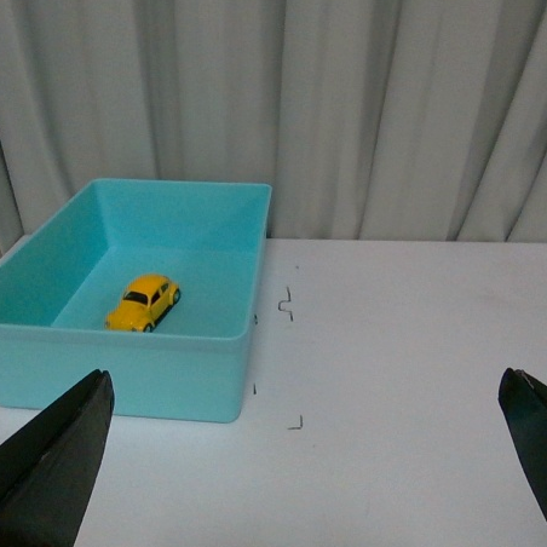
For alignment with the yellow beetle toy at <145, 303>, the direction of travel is left.
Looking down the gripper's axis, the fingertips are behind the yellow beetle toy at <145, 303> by 33.4 centimetres.
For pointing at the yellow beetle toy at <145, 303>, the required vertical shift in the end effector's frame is down.
